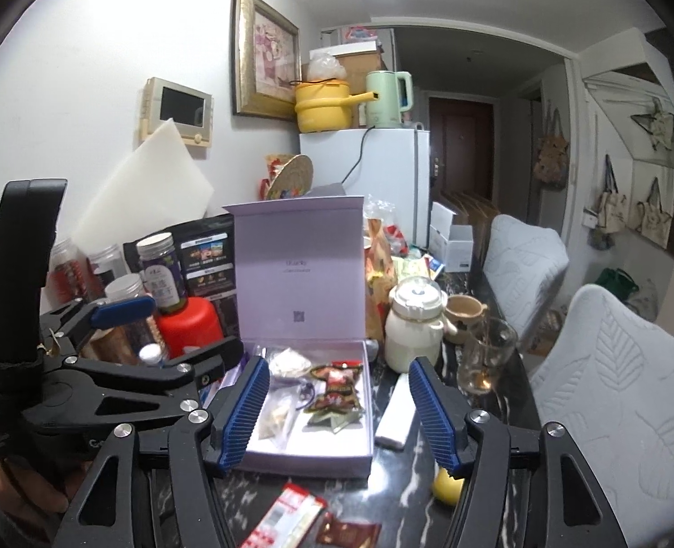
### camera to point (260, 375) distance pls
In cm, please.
10.6 centimeters

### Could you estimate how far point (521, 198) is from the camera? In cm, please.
261.5 centimeters

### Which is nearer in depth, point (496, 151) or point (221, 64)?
point (221, 64)

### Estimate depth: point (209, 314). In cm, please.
39.3 centimeters

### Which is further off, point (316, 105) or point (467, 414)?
point (316, 105)

